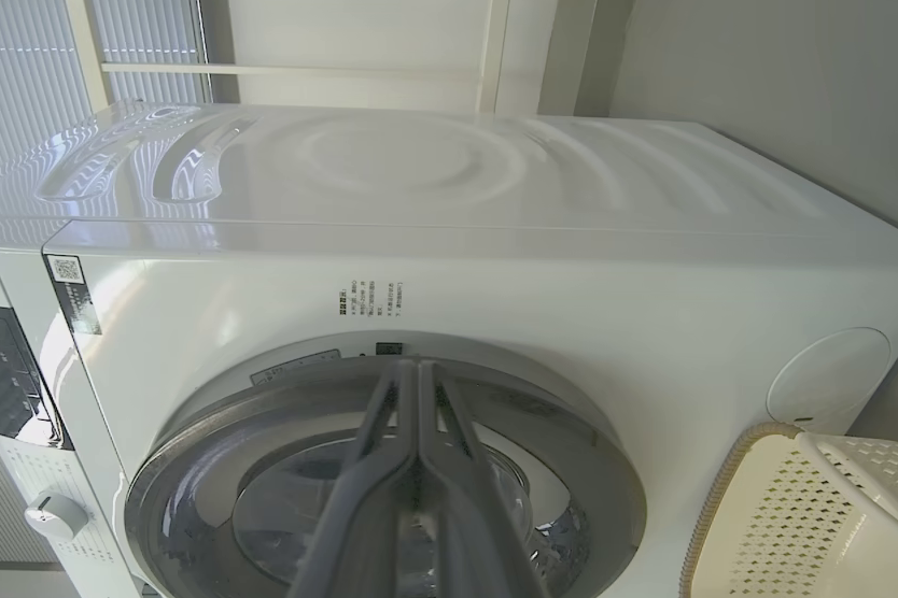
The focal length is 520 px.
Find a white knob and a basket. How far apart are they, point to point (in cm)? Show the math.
White knob: pixel (54, 515), depth ~ 48.0 cm
Basket: pixel (872, 572), depth ~ 46.3 cm
Difference across the image ~ 76.2 cm
Depth difference = 48.0 - 46.3 = 1.7 cm
Straight-line distance = sqrt(difference across the image**2 + depth difference**2) = sqrt(76.2**2 + 1.7**2) = 76.2 cm
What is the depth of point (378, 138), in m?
0.551
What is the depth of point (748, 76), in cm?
62.0
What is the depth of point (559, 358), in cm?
39.7
